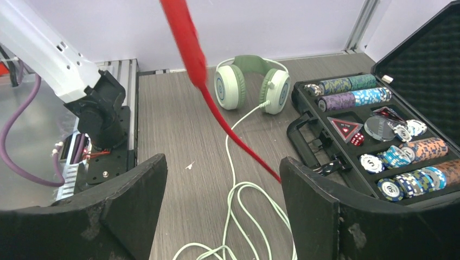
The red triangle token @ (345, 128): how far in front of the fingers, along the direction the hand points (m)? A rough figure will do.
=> about 0.22 m
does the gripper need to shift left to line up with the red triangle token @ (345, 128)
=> no
